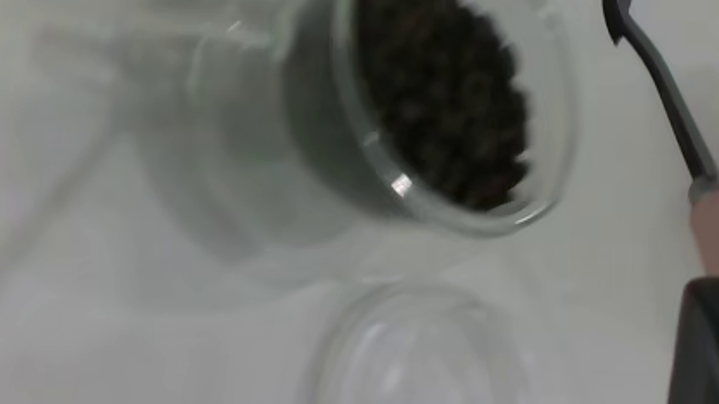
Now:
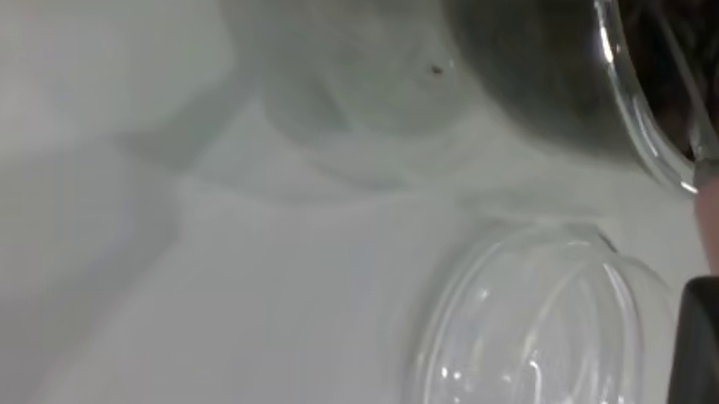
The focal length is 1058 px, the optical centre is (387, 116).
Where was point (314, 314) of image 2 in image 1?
[213, 392]
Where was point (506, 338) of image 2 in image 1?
[393, 382]
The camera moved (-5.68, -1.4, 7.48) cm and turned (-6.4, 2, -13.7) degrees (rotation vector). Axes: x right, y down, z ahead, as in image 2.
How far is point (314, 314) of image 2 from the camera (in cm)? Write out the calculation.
Same point in image 1: (213, 392)
Lens distortion: small
Without the rotation = (213, 392) rotated by (6.4, -2, 13.7) degrees = (133, 219)
Disparity in x = 133 - 314 = -181 px
Pixels from centre = 133 - 387 = -254 px
Depth = (focal length * move right - pixels from centre * move ahead) / disparity = (1058 * (-5.68) - (-254) * 7.48) / (-181) = (-6009.44 - (-1899.92)) / (-181) = -4109.52 / (-181) = 22.7 cm
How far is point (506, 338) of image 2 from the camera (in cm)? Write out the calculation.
Same point in image 1: (393, 382)
Lens distortion: small
Without the rotation = (393, 382) rotated by (6.4, -2, 13.7) degrees = (309, 250)
Disparity in x = 309 - 506 = -197 px
Pixels from centre = 309 - 387 = -78 px
Depth = (focal length * move right - pixels from centre * move ahead) / disparity = (1058 * (-5.68) - (-78) * 7.48) / (-197) = (-6009.44 - (-583.44)) / (-197) = -5426 / (-197) = 27.5 cm
